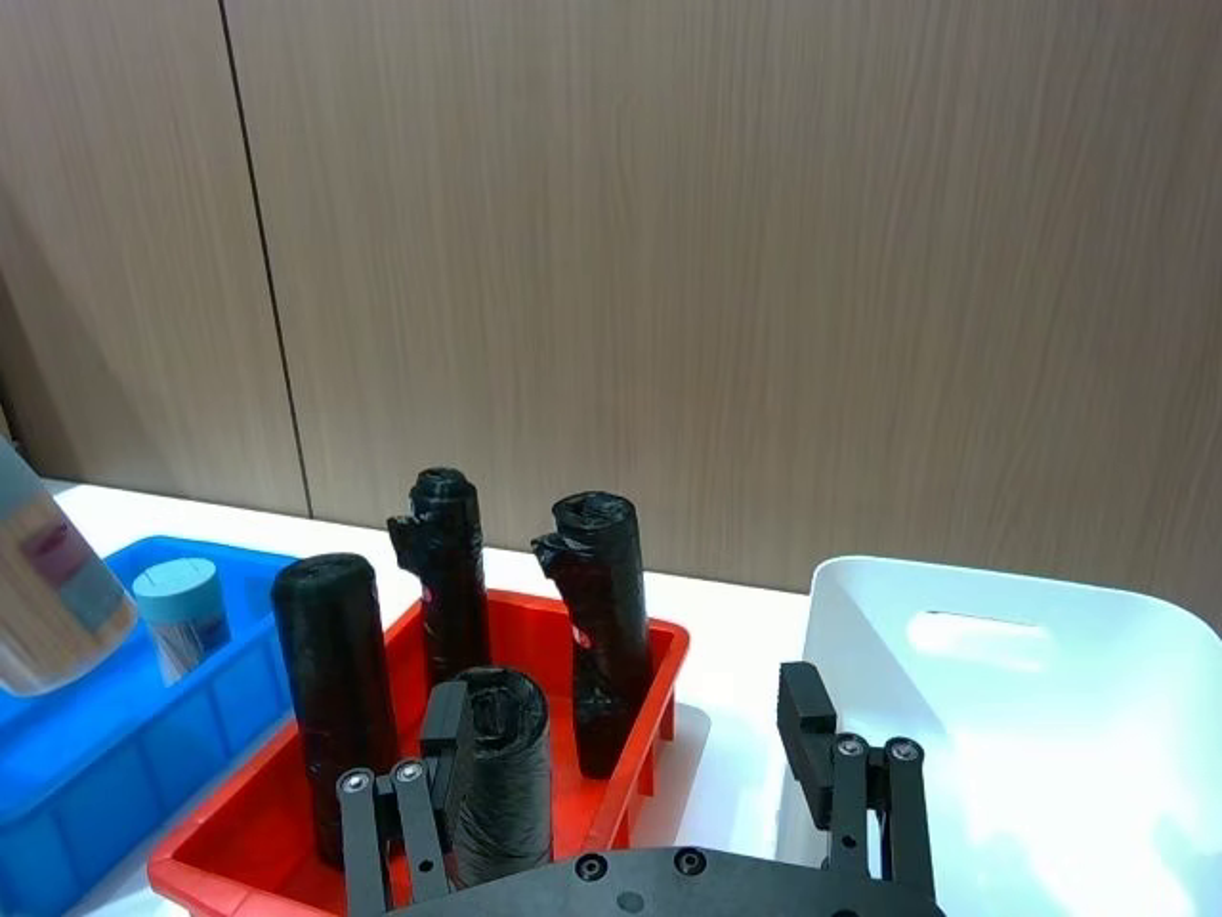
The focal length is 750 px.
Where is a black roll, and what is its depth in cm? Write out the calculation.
Pixel: (325, 597)
Endpoints: (297, 715), (389, 700)
Size in pixels = sqrt((389 - 297)^2 + (715 - 700)^2) = 93 px
Real size: about 4.1 cm
Depth = focal length * real size / size in pixels = 750 * 4.1 / 93 = 33.1 cm
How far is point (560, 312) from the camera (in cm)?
60.3
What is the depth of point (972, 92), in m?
0.47
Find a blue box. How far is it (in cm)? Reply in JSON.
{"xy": [104, 755], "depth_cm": 36.1}
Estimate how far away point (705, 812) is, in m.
0.42
